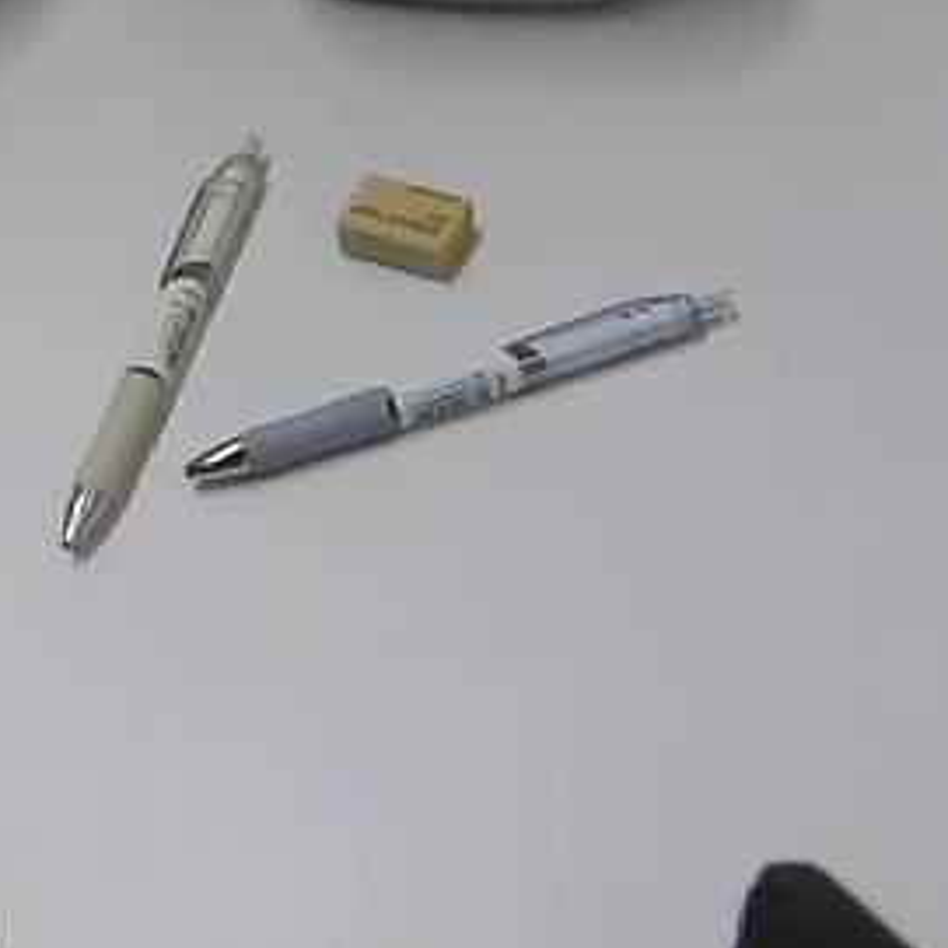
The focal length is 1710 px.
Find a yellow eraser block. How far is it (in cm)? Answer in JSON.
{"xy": [404, 225], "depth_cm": 44.9}
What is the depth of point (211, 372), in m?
0.442
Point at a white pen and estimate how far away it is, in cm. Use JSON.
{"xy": [225, 204], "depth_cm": 46.5}
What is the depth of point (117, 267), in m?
0.466
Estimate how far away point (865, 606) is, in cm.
38.4
